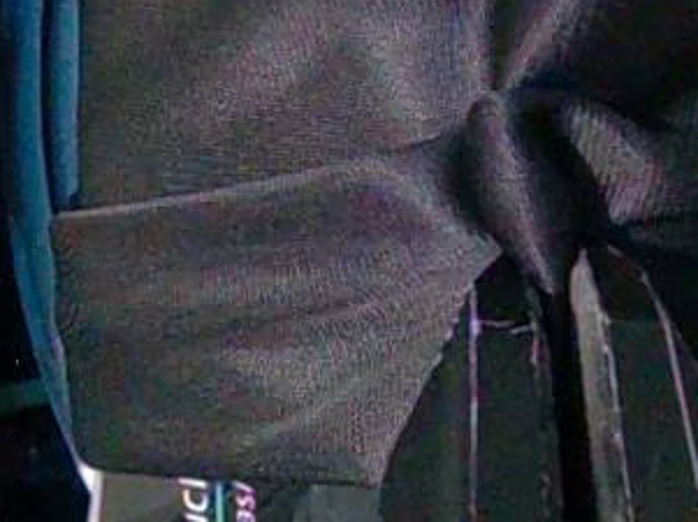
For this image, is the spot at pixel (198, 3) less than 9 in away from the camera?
yes
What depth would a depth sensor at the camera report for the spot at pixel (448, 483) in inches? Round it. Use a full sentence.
Relative to the camera, the spot at pixel (448, 483) sits at a depth of 3 in.
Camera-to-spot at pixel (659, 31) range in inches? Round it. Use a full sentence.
The camera's distance to the spot at pixel (659, 31) comes out to 4 in.
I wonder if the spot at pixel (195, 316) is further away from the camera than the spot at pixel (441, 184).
yes
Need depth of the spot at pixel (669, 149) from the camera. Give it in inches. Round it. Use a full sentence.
From the lens, the spot at pixel (669, 149) is about 4 in away.
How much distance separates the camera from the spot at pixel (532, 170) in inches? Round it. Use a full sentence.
From where the picture was taken, the spot at pixel (532, 170) is about 4 in away.
